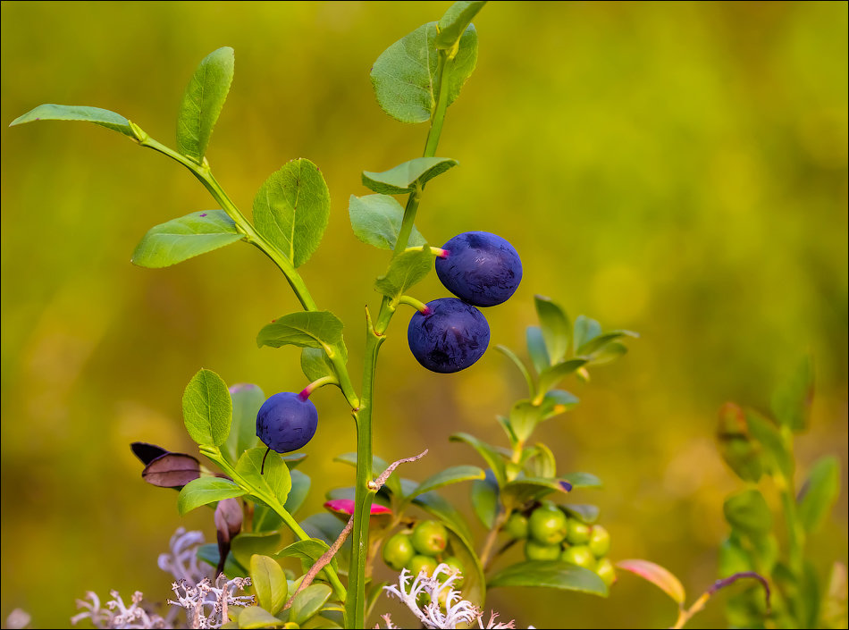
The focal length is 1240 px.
From the lens, the white lichen at (437,600) is about 12 centimetres away.
From the lens, the green stem at (368,382) is about 11 centimetres away.
From the lens, the green leaf at (77,115) is about 10 centimetres away.
From the lens, the ripe blueberry at (480,268) is about 11 centimetres away.
From the lens, the red-tinged leaf at (227,527) is about 14 centimetres away.
From the lens, the point at (458,323) is about 11 centimetres away.
Comparing the point at (335,373) with the point at (582,517), the nearer to the camera is the point at (335,373).
The segment joining the green leaf at (77,115) and the ripe blueberry at (480,268) has a length of 4 centimetres.
